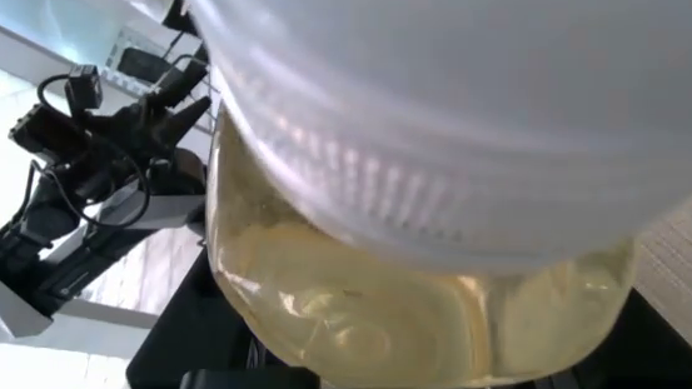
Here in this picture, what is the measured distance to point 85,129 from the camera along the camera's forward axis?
17.52 inches

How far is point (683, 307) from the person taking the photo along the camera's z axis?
0.261 metres

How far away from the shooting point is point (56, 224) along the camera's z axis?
458 millimetres

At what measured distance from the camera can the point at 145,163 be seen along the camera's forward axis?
465mm

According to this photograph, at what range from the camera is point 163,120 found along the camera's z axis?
489mm

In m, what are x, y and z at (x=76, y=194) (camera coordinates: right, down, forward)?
(-0.293, 0.000, 0.443)

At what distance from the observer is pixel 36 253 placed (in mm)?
476

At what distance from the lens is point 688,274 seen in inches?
10.45

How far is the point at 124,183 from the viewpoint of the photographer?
460 millimetres

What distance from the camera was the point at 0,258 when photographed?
468mm
